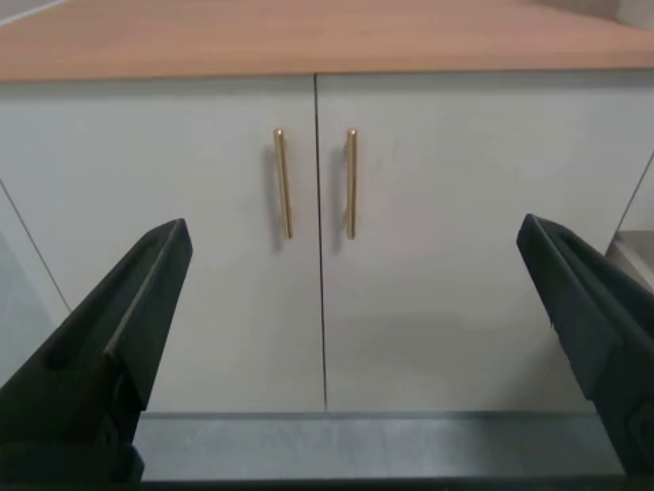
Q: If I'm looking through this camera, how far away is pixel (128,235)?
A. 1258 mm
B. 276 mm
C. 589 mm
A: C
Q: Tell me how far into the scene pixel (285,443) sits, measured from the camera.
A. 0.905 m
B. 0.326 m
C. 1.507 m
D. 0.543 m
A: A
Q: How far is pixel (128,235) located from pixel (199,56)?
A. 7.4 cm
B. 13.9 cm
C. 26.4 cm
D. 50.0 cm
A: C
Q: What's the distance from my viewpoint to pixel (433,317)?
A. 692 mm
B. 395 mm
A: A
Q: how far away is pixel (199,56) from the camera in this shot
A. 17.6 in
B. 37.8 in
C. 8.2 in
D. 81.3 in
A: A
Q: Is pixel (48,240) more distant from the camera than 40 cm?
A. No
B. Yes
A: B
